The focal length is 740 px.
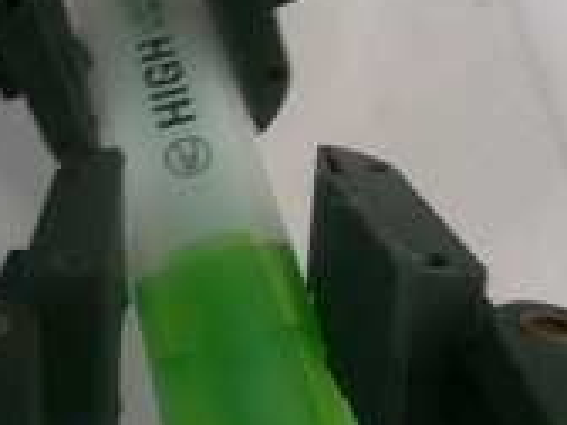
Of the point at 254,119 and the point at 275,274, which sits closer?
the point at 275,274

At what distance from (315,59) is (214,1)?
5.9cm

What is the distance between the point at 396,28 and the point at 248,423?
117mm

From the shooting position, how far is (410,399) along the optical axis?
3.00 inches

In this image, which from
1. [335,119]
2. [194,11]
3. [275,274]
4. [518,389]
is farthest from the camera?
[335,119]

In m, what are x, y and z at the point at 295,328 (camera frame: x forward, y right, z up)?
(0.086, 0.001, -0.013)

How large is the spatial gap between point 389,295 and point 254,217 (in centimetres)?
2.2

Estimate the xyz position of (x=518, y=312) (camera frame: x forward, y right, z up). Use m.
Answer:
(0.075, 0.022, -0.009)

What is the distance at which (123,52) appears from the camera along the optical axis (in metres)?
0.100

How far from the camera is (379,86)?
170 mm

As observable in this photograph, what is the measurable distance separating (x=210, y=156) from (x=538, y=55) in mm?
112

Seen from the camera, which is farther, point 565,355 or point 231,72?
point 231,72

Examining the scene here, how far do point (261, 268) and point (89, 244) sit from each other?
22 millimetres

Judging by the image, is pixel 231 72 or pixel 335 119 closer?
pixel 231 72

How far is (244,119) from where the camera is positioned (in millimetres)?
100

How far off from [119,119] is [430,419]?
53 millimetres

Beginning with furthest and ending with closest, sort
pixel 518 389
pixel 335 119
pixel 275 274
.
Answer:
pixel 335 119 > pixel 275 274 > pixel 518 389

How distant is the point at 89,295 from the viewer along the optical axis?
70 mm

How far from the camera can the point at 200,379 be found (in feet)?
0.272

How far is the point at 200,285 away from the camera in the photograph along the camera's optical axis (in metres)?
0.085

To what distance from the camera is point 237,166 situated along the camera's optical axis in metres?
0.093

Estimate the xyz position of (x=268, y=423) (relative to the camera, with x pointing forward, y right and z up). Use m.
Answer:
(0.082, -0.002, -0.023)

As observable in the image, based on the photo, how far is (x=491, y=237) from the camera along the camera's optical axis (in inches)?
6.49
